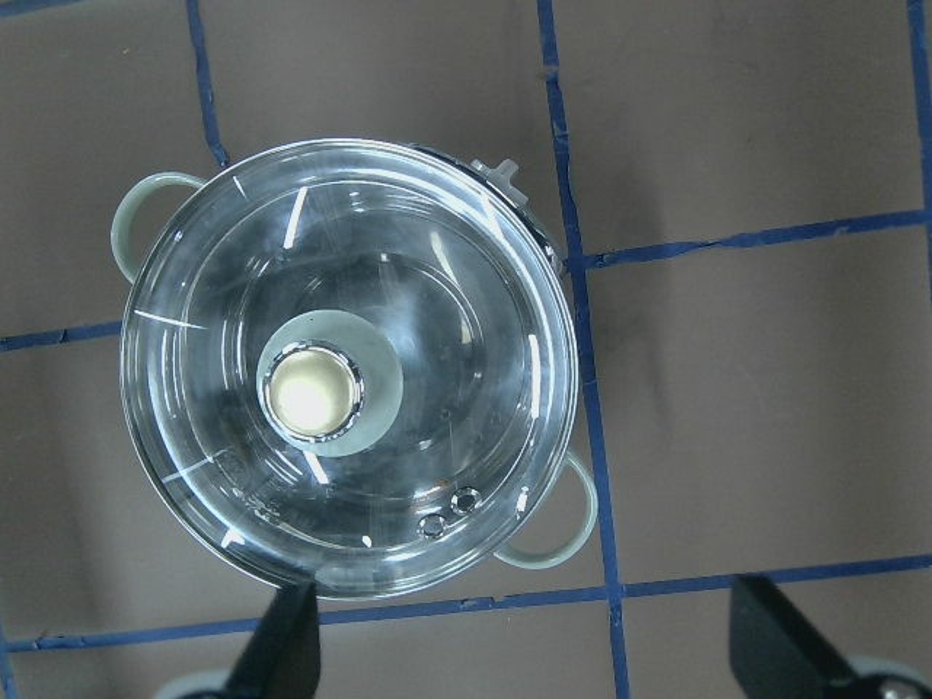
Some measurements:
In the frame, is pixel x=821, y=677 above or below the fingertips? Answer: Below.
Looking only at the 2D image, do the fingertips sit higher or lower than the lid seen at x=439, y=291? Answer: Lower.
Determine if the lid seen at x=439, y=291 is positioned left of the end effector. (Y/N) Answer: Y.
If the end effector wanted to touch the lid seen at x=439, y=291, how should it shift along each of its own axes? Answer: Left: 2.9 cm, up: 7.0 cm, forward: 21.3 cm.
